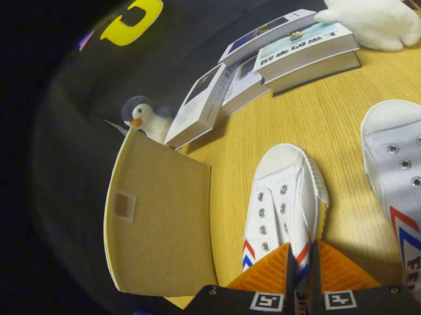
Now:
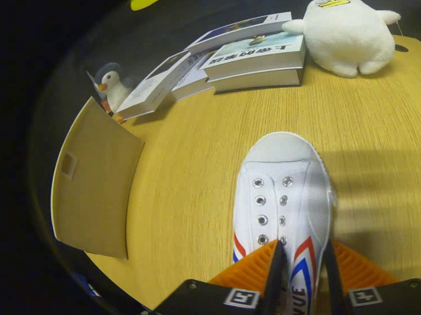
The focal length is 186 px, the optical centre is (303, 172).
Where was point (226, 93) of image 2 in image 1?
[286, 92]
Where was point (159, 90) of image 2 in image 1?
[209, 107]
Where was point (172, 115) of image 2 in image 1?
[232, 129]
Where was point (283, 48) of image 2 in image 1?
[333, 34]
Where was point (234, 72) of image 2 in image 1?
[293, 66]
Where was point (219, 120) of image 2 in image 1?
[295, 115]
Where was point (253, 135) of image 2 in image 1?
[344, 118]
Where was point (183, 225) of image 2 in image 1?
hidden
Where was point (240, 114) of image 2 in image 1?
[317, 104]
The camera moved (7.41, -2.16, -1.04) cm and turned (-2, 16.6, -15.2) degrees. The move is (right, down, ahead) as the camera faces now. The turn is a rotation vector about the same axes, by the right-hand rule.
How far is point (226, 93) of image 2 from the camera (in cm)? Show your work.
Same point in image 1: (286, 92)
Lens distortion: too large to triangulate
Estimated depth ~ 29.0 cm
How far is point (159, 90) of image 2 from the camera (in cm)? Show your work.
Same point in image 1: (209, 107)
Lens distortion: too large to triangulate
Estimated depth ~ 26.0 cm
